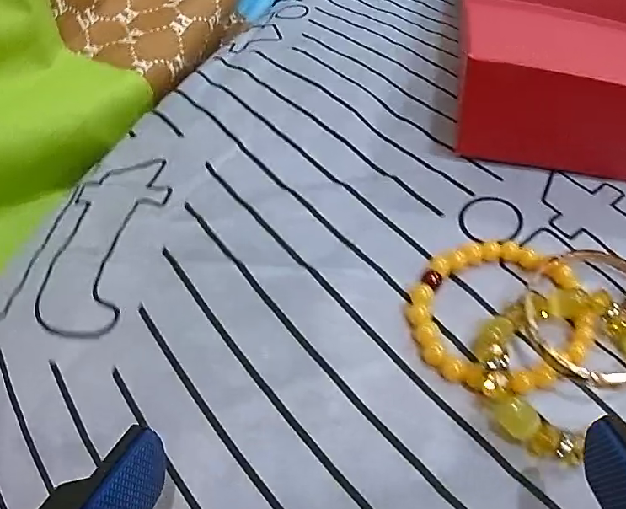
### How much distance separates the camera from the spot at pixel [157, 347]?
~16.3 centimeters

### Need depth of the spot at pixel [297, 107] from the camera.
~25.4 centimeters

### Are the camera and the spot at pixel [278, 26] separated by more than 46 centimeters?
no

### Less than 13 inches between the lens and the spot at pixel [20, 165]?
yes

